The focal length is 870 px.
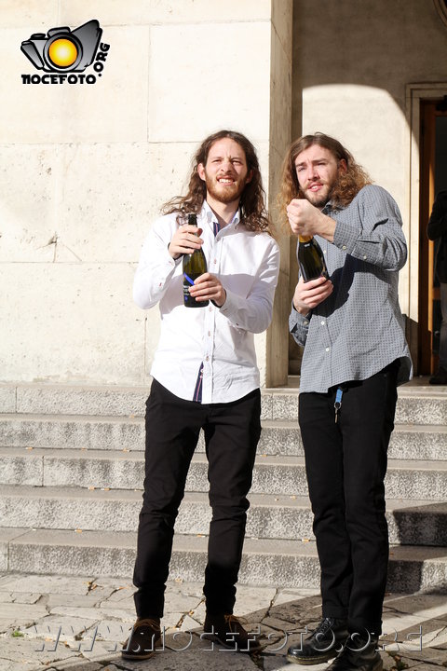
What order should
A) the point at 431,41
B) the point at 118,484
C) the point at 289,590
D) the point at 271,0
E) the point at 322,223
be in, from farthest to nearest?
the point at 431,41, the point at 271,0, the point at 118,484, the point at 289,590, the point at 322,223

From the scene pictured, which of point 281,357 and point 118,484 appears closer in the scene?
point 118,484

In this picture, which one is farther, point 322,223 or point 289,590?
point 289,590

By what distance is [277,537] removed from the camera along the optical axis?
4758 millimetres

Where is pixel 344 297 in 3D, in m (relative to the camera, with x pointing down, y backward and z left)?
(-0.14, -3.25, -0.45)

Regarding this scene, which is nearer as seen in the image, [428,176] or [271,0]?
[271,0]

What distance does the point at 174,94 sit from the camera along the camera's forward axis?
687 cm

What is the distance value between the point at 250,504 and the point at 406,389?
8.15ft

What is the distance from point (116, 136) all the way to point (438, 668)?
4.88m

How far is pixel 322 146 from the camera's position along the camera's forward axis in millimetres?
3281

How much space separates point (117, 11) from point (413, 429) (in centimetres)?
401

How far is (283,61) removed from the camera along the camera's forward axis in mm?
7582

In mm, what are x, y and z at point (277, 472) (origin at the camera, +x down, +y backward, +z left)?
(801, -5133, -320)

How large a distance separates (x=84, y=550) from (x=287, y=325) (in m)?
3.55

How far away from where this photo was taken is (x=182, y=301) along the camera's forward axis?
11.5 feet

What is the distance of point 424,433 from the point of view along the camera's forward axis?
5.38m

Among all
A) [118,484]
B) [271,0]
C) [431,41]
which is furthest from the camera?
[431,41]

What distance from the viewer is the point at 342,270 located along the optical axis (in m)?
3.28

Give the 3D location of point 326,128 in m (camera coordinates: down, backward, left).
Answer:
(-2.24, -9.45, -1.11)

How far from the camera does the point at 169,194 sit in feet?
22.6

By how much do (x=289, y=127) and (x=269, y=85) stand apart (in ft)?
3.91

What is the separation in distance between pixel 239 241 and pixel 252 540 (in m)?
1.90

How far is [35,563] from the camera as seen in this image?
4594 mm
